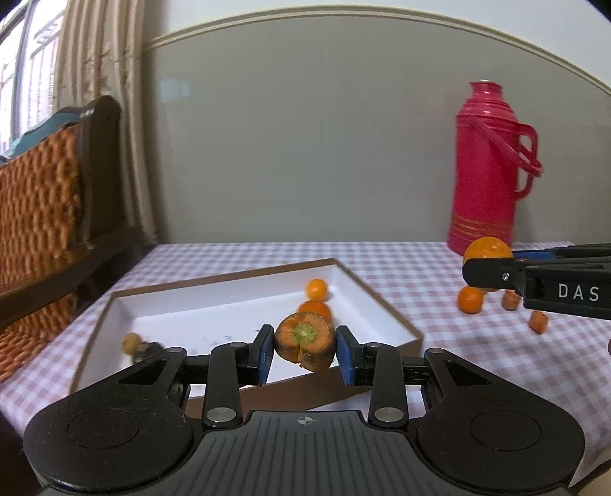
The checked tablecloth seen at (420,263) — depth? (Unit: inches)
19.9 in.
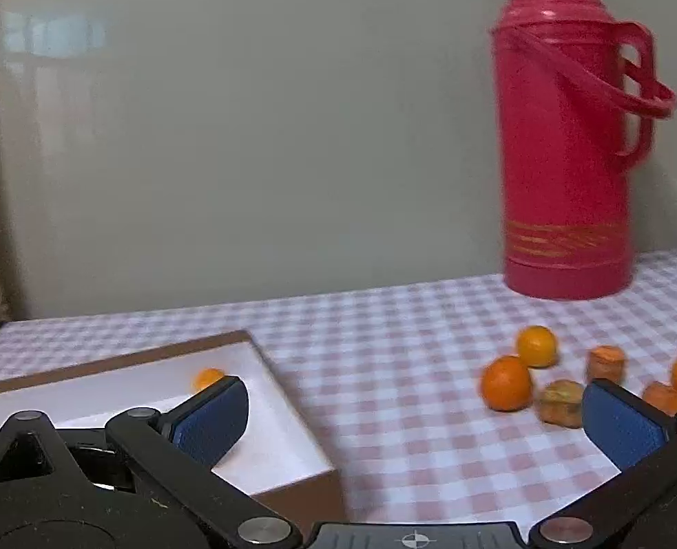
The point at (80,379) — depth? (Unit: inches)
14.7 in.
